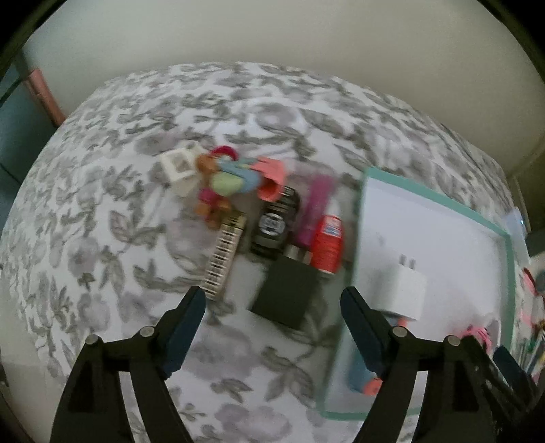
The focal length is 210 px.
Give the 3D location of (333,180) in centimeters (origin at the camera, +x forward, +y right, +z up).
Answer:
(22.0, 6.8, 6.0)

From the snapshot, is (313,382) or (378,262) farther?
(378,262)

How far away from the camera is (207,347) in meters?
0.159

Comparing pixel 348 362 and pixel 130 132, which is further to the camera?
pixel 130 132

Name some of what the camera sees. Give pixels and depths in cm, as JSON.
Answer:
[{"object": "flower-patterned bedspread", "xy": [102, 211], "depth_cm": 21.0}, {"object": "black cube", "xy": [290, 293], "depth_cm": 15.3}, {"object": "black jar", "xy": [274, 225], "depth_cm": 17.3}, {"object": "purple tube", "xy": [313, 211], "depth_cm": 19.3}, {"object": "red bottle", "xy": [329, 244], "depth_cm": 17.5}, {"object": "gold comb-like bar", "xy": [225, 259], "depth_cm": 17.0}]

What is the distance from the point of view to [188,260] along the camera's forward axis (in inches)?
7.44

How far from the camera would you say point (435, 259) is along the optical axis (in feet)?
0.598

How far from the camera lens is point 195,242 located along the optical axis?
196 millimetres

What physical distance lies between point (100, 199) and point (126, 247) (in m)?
0.102

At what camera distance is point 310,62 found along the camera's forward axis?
1.088 ft

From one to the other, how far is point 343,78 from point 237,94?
222mm

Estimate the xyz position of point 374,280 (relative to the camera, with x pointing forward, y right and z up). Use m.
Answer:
(0.178, 0.096, -0.043)

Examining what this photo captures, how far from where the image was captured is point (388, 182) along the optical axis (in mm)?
197

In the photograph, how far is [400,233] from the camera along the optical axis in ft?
0.637

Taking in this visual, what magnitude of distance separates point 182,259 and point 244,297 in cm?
7.1

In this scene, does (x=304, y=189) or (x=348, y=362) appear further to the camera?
(x=304, y=189)

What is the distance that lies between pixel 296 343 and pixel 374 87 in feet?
1.598

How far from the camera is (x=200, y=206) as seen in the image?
0.177 meters
